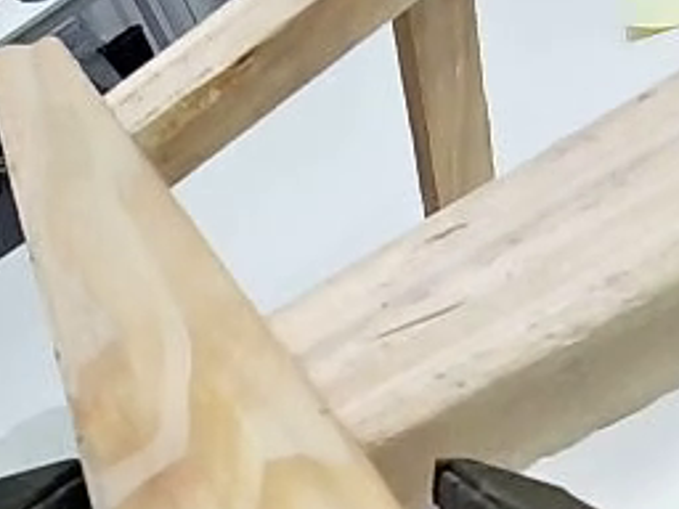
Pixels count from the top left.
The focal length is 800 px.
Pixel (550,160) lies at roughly 0.127 m from the camera.
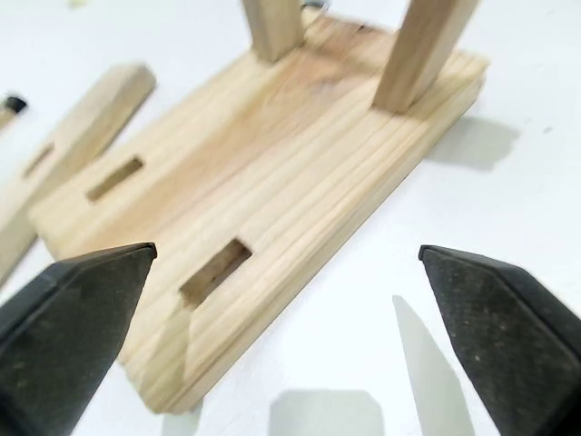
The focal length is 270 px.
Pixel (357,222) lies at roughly 0.138 m from the camera.
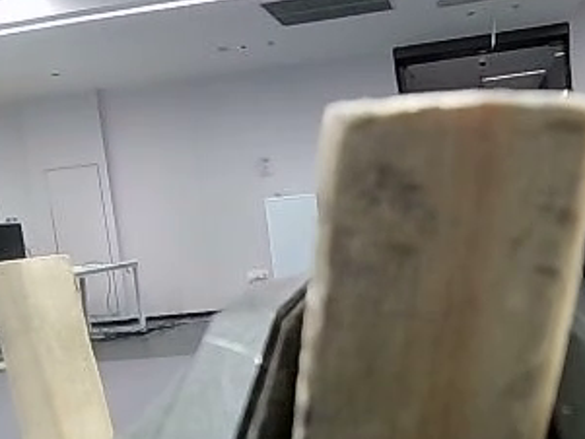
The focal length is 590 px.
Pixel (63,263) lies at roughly 0.357 m from the camera.
